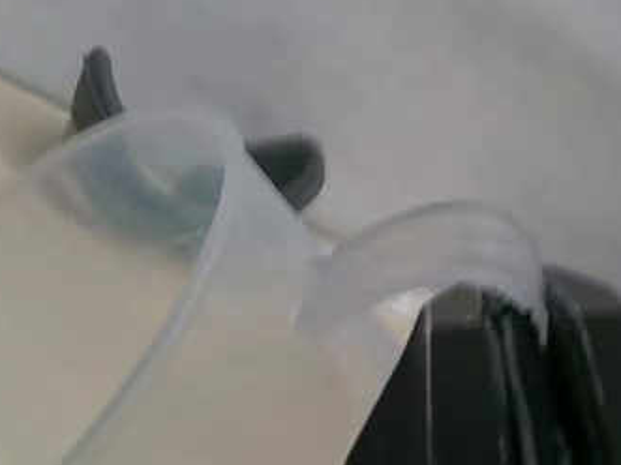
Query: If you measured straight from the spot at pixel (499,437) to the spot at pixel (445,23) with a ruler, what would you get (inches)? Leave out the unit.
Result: 21
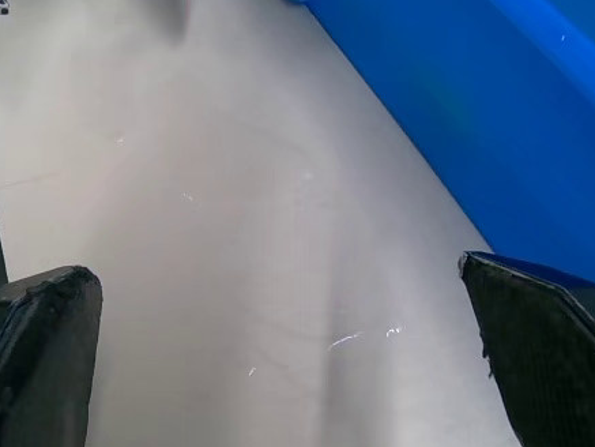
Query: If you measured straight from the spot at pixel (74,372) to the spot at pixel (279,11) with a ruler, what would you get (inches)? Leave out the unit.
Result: 9
